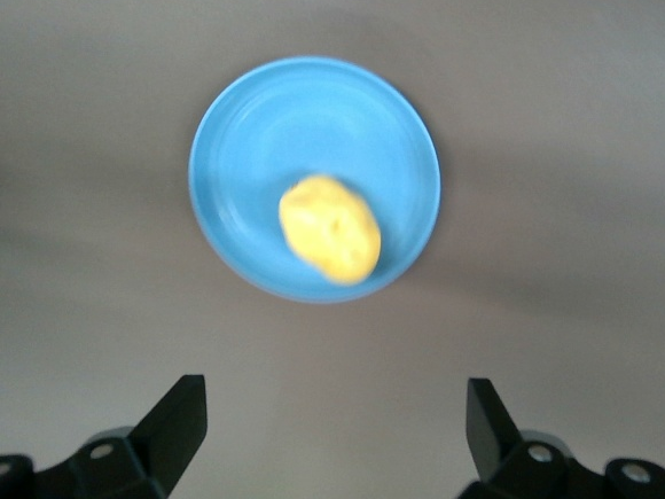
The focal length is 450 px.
Which of the potato or the plate @ (302, 117) would a compact lightbox less easily hold for photographing?
the plate
When packing a bag, which of the plate @ (302, 117) or the potato is the bulkier item to fit in?
the plate
